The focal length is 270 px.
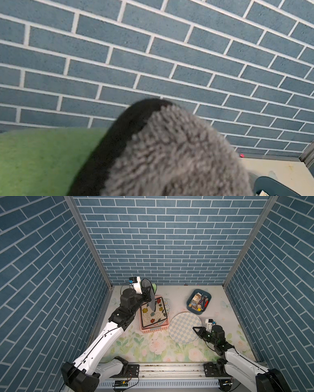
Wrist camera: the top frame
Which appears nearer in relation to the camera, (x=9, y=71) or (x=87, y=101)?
(x=9, y=71)

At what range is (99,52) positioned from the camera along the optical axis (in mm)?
503

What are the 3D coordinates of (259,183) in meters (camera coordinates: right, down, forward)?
(0.241, 0.188, 0.606)

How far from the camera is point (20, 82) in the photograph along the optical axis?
0.524 meters

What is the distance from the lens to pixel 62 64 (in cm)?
50.9

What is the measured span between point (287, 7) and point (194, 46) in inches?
7.82

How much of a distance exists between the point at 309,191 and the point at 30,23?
30.57 inches

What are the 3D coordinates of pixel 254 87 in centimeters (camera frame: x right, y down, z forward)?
(23.1, -2.2, 61.5)

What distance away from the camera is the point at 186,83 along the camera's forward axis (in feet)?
1.896

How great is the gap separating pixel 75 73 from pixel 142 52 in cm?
12.1

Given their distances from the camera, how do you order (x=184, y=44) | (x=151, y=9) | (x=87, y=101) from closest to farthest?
(x=151, y=9) < (x=184, y=44) < (x=87, y=101)

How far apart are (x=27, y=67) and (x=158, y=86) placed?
0.734ft

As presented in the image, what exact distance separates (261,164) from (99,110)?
0.466m

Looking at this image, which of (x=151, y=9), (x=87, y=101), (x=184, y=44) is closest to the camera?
(x=151, y=9)

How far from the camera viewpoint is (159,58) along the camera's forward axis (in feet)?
1.736

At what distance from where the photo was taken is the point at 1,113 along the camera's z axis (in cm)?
55.7

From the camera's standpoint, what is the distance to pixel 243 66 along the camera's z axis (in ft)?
1.869

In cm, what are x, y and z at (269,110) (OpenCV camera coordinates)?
(29.8, 3.3, 67.6)

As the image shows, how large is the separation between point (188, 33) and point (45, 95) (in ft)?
0.904

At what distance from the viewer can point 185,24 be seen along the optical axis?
49.1 centimetres

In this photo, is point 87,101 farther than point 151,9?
Yes

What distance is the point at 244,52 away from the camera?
1.794ft

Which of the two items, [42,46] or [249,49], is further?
[249,49]
